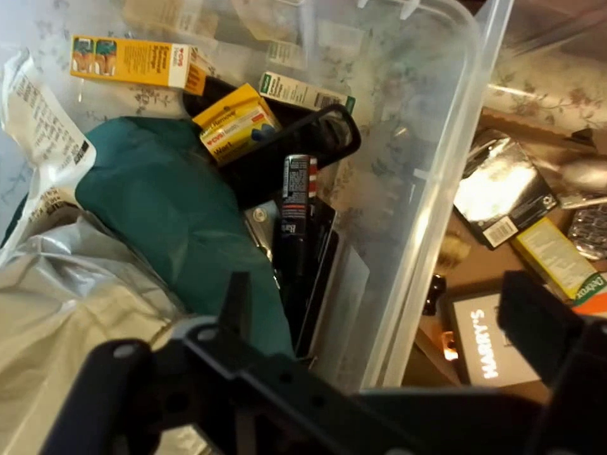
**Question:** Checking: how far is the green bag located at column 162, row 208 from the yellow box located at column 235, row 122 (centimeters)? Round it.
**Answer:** 23

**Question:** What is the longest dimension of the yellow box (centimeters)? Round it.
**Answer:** 9

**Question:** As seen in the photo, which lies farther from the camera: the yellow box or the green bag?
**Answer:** yellow box

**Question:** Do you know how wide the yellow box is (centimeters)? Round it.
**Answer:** 6

